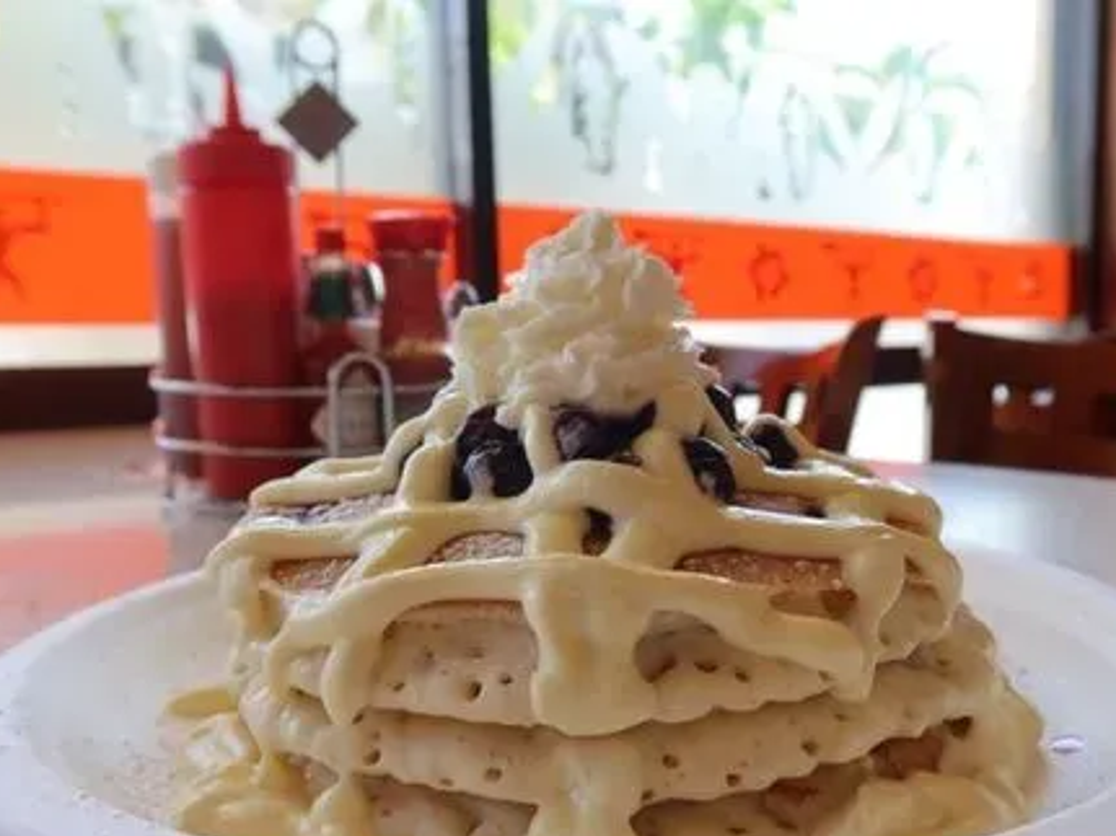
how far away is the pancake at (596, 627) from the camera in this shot That's 0.454 meters.
